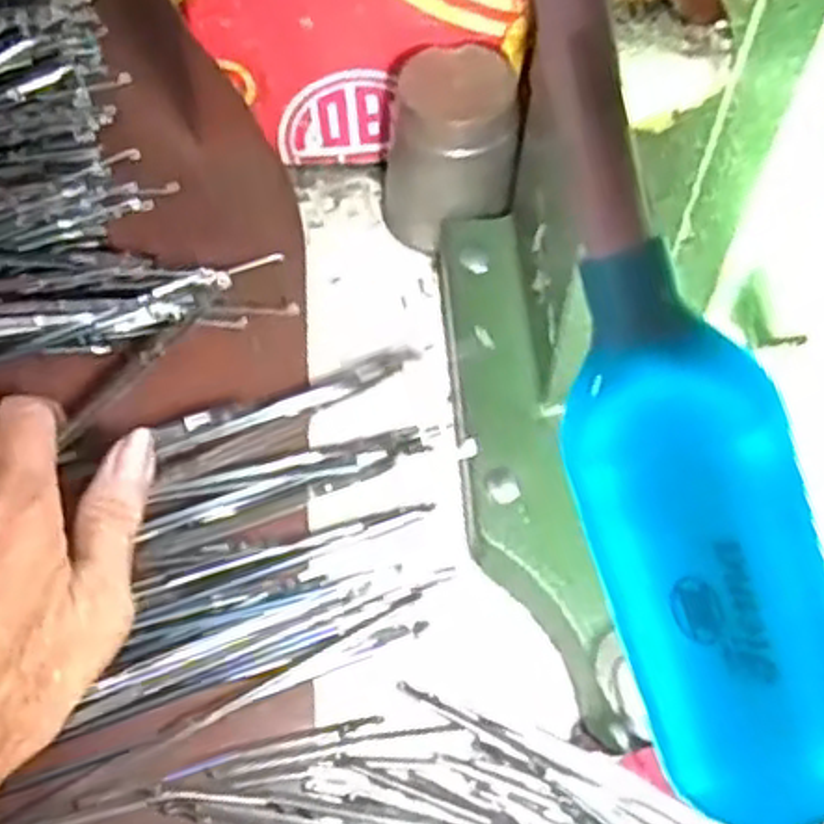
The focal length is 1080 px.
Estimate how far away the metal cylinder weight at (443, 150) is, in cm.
43.1
